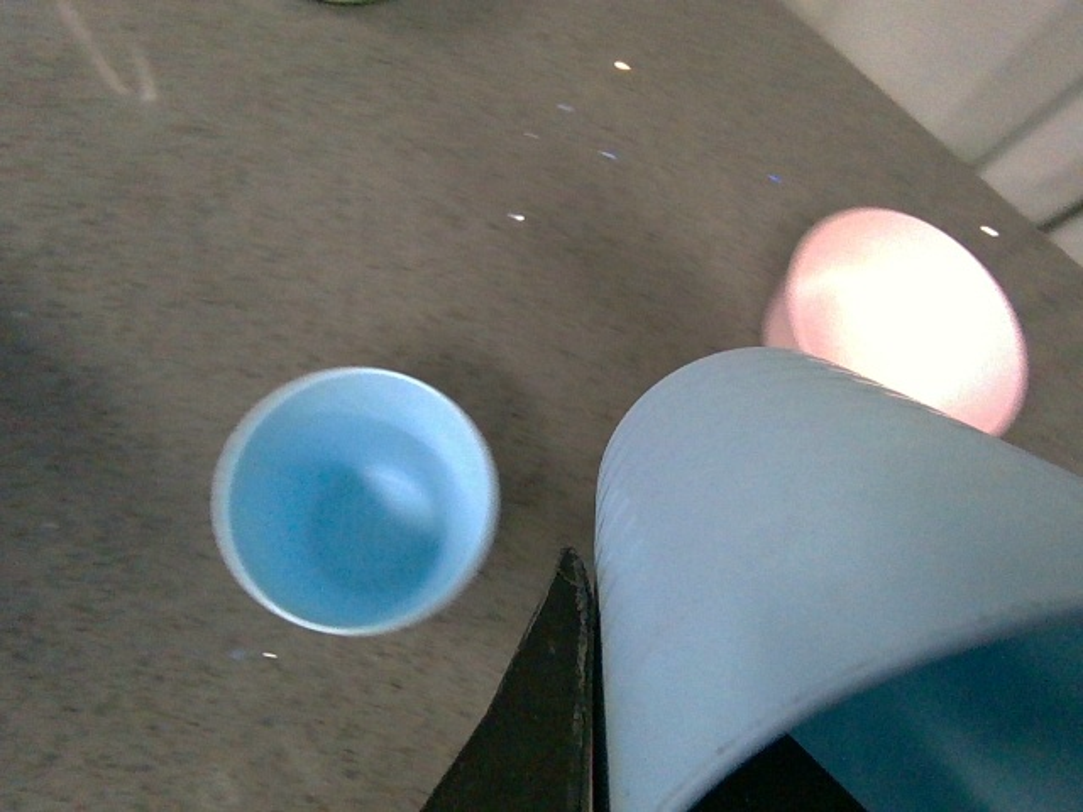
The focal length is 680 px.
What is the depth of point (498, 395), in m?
0.293
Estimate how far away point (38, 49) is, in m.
0.299
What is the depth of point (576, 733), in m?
0.064
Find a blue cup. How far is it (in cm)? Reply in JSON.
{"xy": [356, 499], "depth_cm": 25.6}
